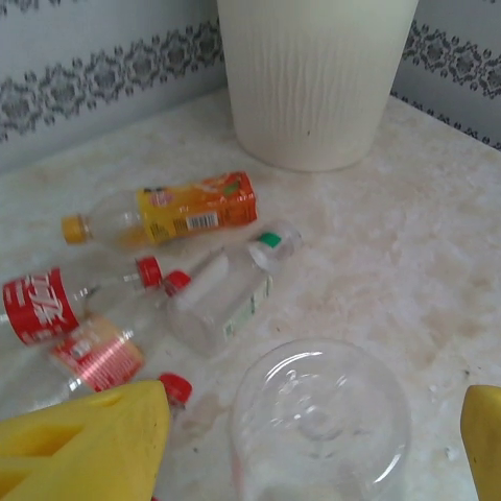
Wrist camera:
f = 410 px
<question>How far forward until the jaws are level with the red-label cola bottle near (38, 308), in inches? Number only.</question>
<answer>8.6</answer>
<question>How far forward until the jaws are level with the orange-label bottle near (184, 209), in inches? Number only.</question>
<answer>13.7</answer>
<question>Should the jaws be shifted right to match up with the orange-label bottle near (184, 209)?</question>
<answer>No.</answer>
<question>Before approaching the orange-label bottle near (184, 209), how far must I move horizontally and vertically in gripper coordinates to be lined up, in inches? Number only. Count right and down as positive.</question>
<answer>[-5.6, 3.1]</answer>
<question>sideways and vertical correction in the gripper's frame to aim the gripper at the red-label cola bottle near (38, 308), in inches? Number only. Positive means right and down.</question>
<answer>[-9.3, 4.8]</answer>
